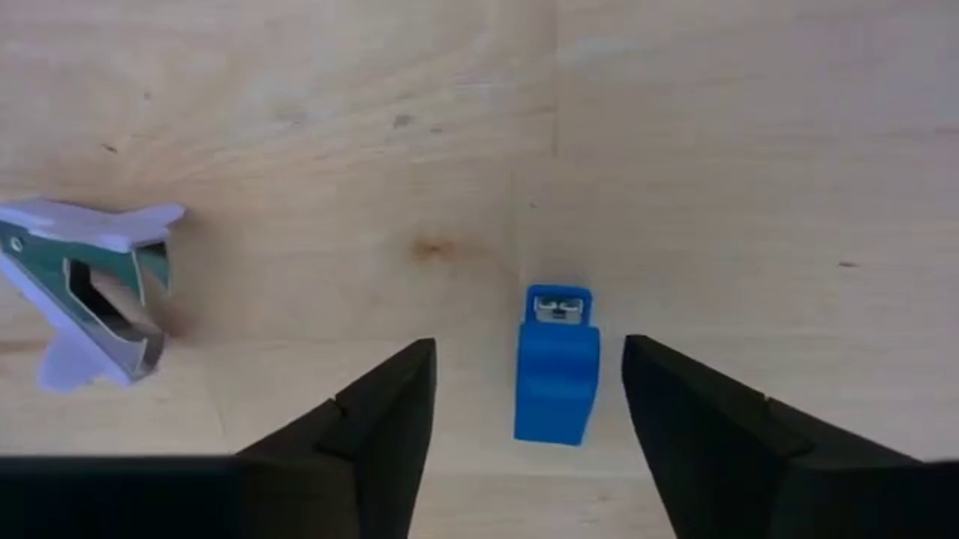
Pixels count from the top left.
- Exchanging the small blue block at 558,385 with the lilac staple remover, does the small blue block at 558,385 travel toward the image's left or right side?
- left
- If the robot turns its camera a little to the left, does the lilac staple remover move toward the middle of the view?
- yes
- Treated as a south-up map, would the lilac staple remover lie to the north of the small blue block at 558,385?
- no
